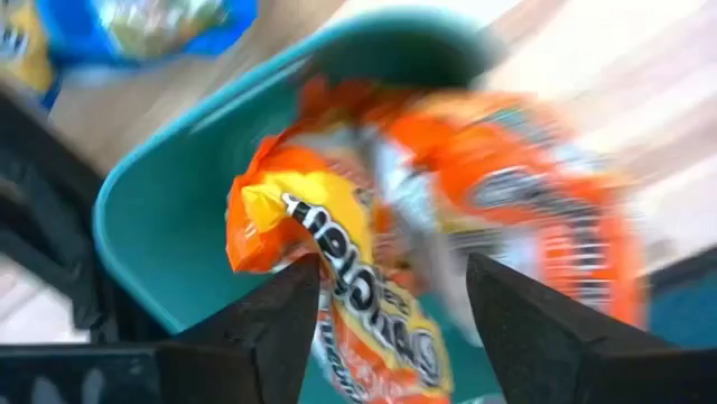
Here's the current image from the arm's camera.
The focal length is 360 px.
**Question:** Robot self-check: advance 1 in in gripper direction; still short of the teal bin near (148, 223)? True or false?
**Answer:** True.

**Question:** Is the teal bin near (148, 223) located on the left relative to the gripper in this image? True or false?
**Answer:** True.

